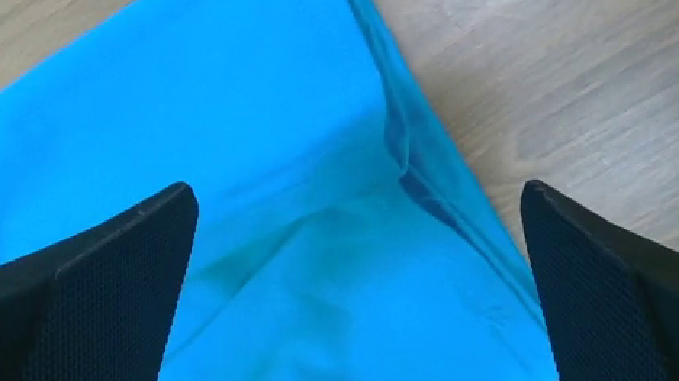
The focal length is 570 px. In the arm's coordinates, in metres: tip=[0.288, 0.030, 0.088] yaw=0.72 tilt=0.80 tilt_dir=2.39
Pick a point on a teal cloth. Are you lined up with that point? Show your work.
Teal cloth: at (360, 319)
Where the gripper would land if lowered straight down: (382, 156)
Offset right in the image ≈ -0.010 m
Offset up in the image ≈ -0.069 m
Image right, in the arm's axes = (cos(yaw), sin(yaw)) = (cos(0.72), sin(0.72)) = (0.752, 0.659)
Image up, in the arm's axes = (-sin(yaw), cos(yaw)) = (-0.659, 0.752)
Move = offset right · image right + offset up · image up = -0.010 · (0.752, 0.659) + (-0.069) · (-0.659, 0.752) = (0.038, -0.058) m
Target = tip + move = (0.288, 0.030) + (0.038, -0.058) = (0.326, -0.028) m
Length of the move = √(0.038² + (-0.058)²) = 0.069 m
Lined up (within 0.02 m)? 0.069 ≥ 0.02, so no
